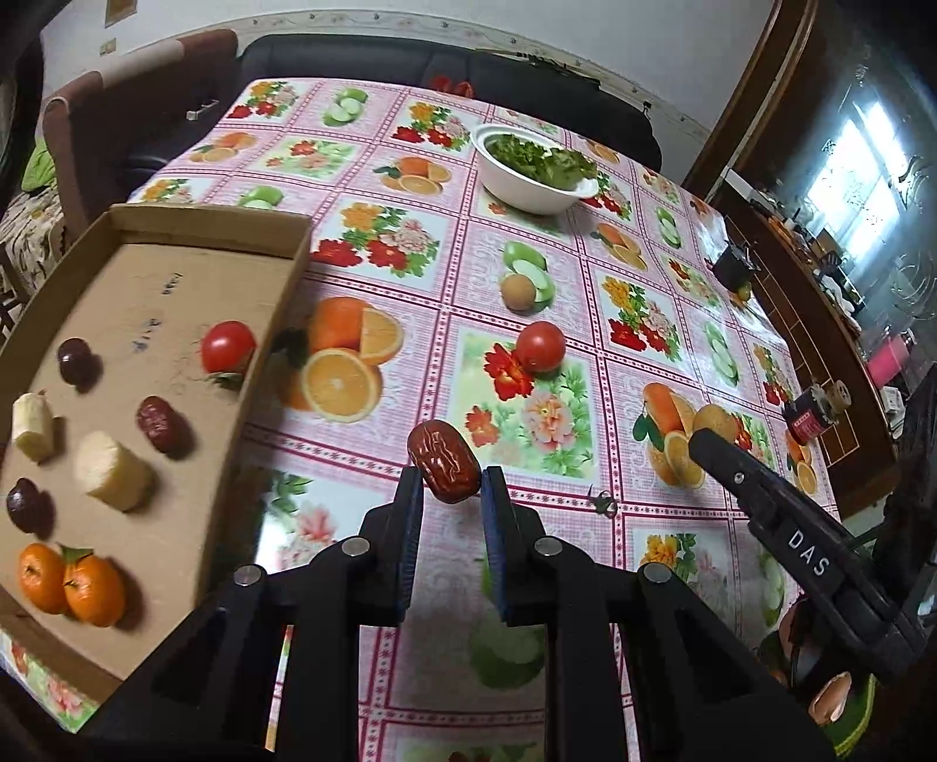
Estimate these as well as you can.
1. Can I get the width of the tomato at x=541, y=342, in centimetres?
I'd put it at 3.2 cm.
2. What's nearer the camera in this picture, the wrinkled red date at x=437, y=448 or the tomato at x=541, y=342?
the wrinkled red date
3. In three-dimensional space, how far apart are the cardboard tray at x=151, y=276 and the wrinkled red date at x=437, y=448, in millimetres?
Roughly 251 mm in a straight line.
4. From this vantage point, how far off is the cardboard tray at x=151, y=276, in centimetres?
Estimated at 19.0 cm.
